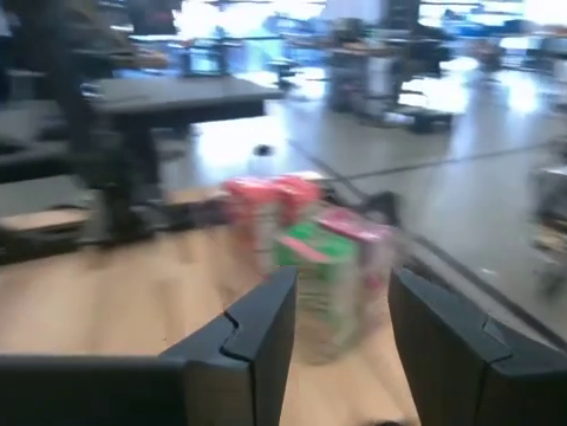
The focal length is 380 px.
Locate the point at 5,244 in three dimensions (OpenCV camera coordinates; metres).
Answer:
(-0.403, 0.046, 0.589)

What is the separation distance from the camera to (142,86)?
3.847ft

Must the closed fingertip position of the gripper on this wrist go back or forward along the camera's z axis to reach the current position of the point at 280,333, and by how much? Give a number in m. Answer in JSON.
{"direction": "back", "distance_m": 0.030}

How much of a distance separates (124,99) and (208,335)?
103.2 centimetres

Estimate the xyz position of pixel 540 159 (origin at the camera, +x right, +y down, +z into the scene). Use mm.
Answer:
(2443, -513, 3443)

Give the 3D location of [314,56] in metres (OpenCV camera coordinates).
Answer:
(0.382, -1.871, 4.580)

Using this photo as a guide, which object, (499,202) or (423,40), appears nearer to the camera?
(499,202)

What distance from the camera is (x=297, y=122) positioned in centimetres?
478.9

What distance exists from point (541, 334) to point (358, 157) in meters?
2.356

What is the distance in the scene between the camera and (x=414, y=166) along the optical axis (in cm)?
336.5

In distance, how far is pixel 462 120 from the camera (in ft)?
15.064

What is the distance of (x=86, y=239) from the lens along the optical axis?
23.65 inches

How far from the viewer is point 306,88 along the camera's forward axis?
4.760 m

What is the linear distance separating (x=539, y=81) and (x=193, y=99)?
4176 mm

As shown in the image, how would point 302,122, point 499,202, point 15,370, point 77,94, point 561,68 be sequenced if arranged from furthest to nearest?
point 302,122
point 561,68
point 499,202
point 77,94
point 15,370

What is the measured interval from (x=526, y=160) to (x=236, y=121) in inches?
131.57

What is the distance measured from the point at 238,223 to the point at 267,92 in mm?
638

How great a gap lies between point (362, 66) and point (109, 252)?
445.1 centimetres

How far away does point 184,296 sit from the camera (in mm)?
501

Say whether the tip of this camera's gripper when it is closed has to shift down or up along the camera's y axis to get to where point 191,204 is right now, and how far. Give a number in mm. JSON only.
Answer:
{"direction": "up", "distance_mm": 35}

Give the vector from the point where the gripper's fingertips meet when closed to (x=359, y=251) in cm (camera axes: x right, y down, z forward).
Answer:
(5.2, 1.6, 24.7)

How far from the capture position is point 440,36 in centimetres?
415.2

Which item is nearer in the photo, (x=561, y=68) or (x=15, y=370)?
(x=15, y=370)

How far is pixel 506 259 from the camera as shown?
2.020 meters

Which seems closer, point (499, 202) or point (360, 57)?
point (499, 202)

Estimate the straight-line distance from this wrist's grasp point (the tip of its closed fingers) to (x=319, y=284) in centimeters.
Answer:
25.2

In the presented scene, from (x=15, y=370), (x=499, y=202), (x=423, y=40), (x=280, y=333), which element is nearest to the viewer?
(x=15, y=370)
